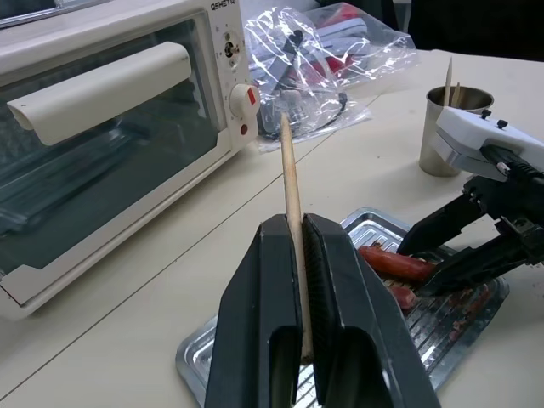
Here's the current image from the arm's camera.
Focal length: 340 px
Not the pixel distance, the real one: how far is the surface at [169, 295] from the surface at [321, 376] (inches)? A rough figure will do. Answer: 10 inches
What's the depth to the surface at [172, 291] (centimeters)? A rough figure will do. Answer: 31 centimeters
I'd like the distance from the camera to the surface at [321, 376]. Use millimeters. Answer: 68 millimeters
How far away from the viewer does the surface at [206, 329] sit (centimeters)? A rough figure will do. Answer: 27 centimeters
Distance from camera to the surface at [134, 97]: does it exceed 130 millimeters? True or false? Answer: true
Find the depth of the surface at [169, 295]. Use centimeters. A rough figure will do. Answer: 31 centimeters
